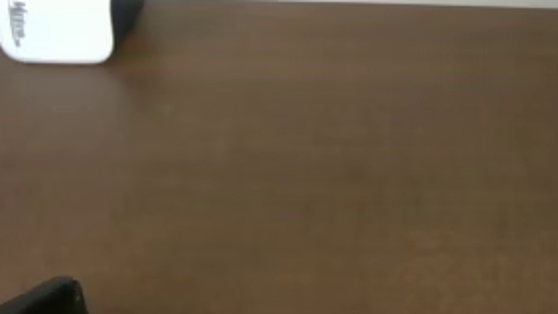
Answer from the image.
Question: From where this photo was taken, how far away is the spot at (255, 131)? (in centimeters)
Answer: Looks like 44.7 centimeters.

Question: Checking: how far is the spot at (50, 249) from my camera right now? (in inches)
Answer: Maybe 14.5 inches.

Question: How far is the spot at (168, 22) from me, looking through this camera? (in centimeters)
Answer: 59.7 centimeters or so.

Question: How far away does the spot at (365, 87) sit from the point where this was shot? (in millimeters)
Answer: Estimated at 482 millimeters.

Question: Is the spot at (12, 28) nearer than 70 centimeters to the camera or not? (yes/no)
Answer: yes

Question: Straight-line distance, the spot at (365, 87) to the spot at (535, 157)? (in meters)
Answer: They're about 0.141 meters apart.

